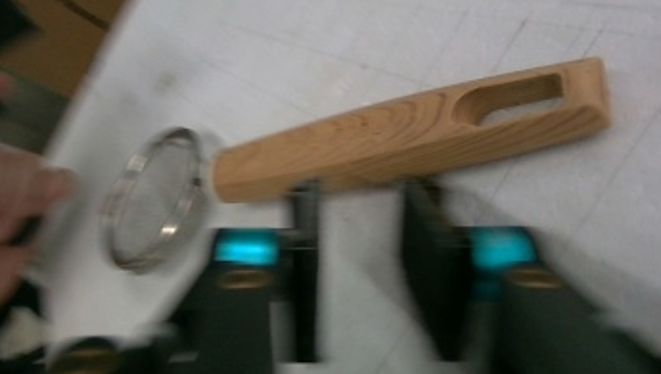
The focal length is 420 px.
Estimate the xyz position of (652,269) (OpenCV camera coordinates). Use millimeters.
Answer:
(59, 15, 77)

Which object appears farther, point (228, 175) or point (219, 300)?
point (228, 175)

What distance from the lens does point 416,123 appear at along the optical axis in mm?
103

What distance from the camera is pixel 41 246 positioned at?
32.0 cm

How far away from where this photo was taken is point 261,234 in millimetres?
85

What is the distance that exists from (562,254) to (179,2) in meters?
0.305

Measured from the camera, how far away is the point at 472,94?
0.098 meters

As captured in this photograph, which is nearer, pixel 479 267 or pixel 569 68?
pixel 479 267

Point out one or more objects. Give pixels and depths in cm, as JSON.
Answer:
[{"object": "slotted wooden handle", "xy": [412, 135], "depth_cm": 10.3}]

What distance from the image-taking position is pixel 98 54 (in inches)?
65.74

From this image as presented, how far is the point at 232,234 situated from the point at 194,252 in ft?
0.326

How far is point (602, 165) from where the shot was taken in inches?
3.48

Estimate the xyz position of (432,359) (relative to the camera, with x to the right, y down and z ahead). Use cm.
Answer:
(2.4, 4.0, 9.6)

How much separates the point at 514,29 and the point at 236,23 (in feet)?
0.522

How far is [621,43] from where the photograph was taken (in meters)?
0.095

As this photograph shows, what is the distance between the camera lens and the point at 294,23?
0.188 meters

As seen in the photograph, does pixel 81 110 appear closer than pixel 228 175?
No
